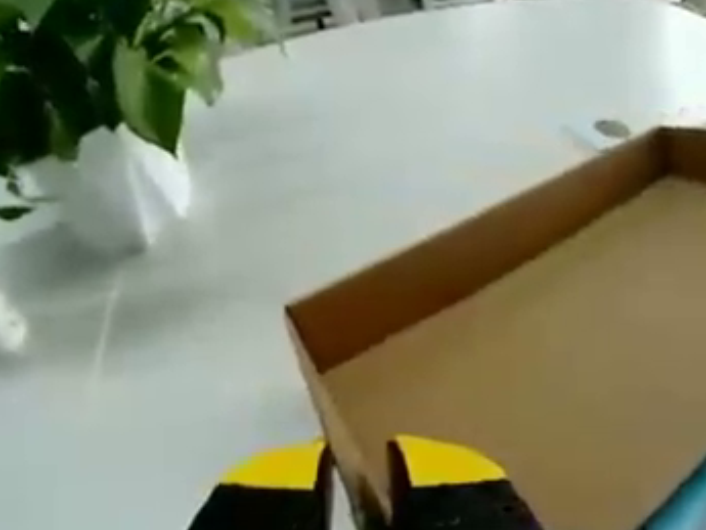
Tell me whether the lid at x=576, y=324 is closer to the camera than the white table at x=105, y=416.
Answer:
yep
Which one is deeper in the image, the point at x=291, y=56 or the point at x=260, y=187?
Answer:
the point at x=291, y=56
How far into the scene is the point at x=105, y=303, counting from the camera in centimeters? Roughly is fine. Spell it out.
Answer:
thirty-three centimetres
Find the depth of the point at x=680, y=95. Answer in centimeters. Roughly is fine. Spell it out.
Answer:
forty centimetres
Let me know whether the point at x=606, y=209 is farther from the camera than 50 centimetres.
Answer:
nope
